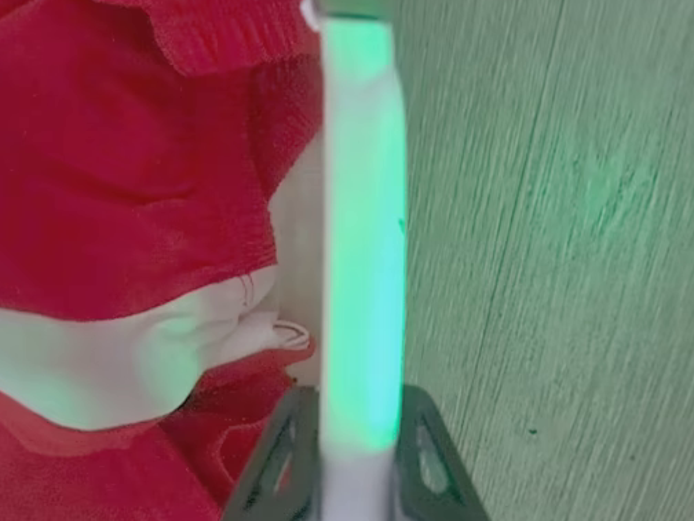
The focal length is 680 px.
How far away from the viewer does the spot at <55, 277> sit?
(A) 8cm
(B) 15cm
B

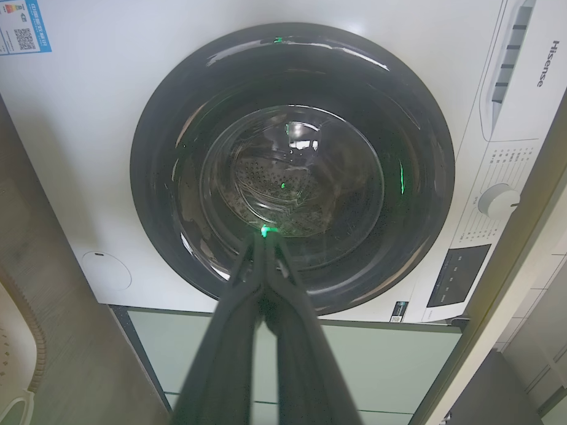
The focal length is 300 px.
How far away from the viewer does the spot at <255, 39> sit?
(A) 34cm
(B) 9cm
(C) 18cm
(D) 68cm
A

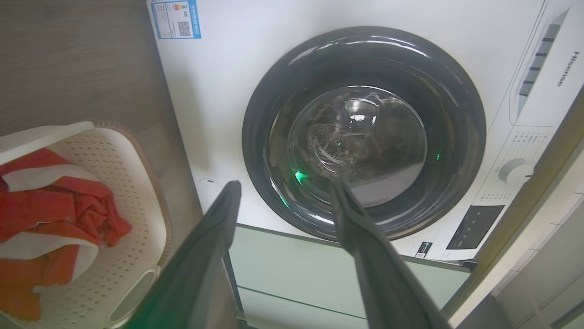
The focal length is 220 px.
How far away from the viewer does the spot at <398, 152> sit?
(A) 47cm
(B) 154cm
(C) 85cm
A

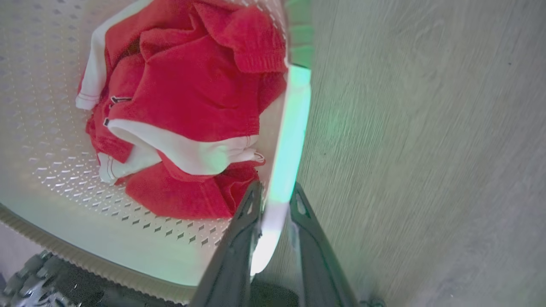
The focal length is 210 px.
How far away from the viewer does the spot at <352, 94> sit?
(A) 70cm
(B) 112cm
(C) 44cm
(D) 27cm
D

